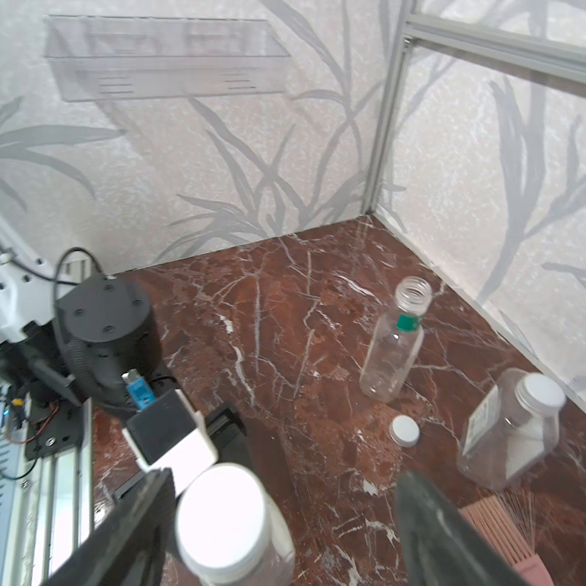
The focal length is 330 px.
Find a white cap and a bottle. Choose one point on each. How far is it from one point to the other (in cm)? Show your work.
White cap: pixel (541, 397), depth ≈ 35.0 cm
Bottle: pixel (512, 428), depth ≈ 36.1 cm
Difference across the image ≈ 4.2 cm
Depth difference = 36.1 − 35.0 = 1.1 cm
Distance = √(difference across the image² + depth difference²) = √(4.2² + 1.1²) = 4.3 cm
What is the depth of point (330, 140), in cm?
78.8
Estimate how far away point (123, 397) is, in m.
0.269
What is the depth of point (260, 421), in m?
0.495
